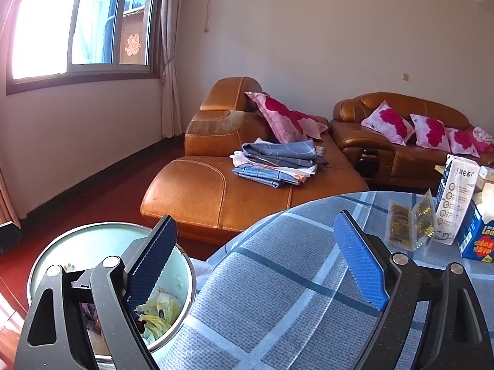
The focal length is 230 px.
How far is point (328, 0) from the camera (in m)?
2.129
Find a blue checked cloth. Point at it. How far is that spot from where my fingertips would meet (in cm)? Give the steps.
Where the fingertips would meet: at (255, 217), depth: about 12.9 cm
Blue checked cloth: at (275, 178), depth: about 91.0 cm
Forward = object depth - fingertip depth = 91.0 - 12.9 = 78.1 cm
Right of the fingertips: about 8.8 cm
Down from the fingertips: about 5.7 cm
Total distance = sqrt(forward^2 + right^2 + down^2) = sqrt(78.1^2 + 8.8^2 + 5.7^2) = 78.8 cm
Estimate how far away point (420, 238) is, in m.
0.232
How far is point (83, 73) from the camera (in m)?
1.280
